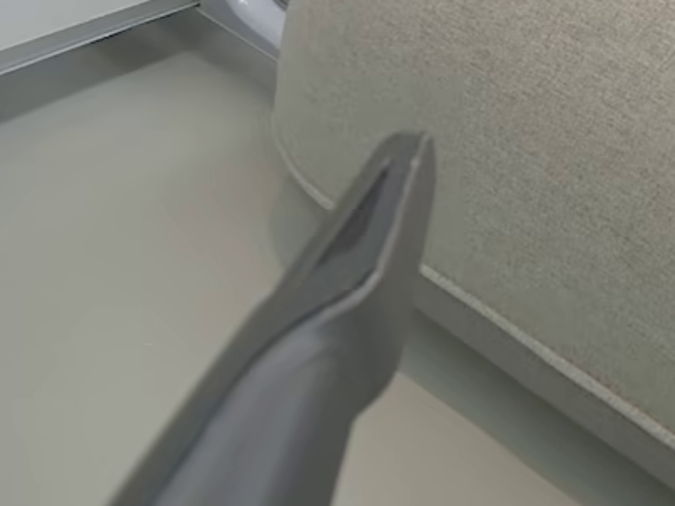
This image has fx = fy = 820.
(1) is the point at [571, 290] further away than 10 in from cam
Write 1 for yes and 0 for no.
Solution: 1
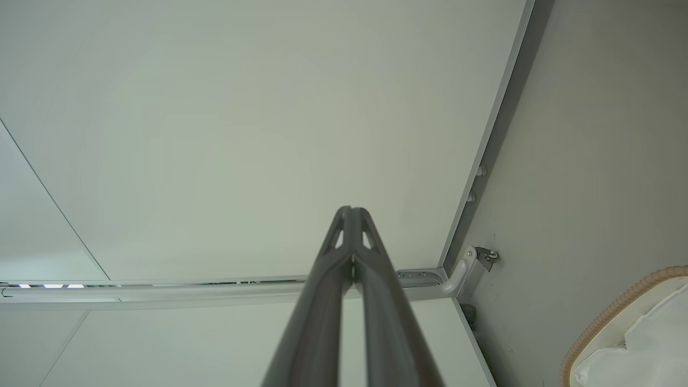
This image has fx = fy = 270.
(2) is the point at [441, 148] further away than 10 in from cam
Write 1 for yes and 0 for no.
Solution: 1
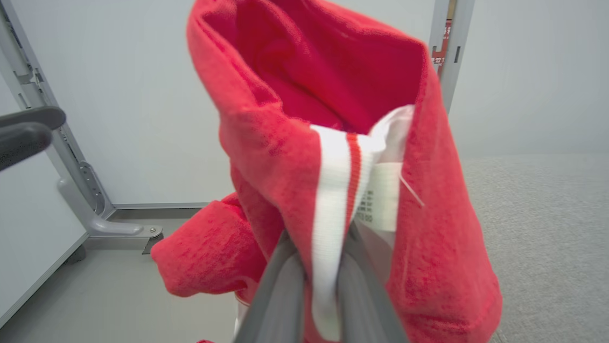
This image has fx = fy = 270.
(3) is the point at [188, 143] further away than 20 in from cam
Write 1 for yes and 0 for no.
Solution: 1
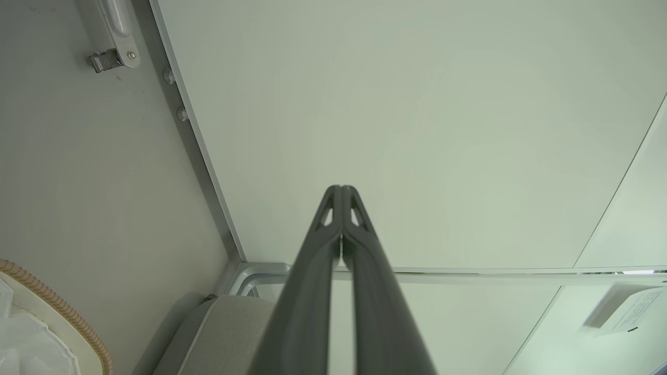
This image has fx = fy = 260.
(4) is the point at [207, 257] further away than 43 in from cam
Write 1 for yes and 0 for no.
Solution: 0
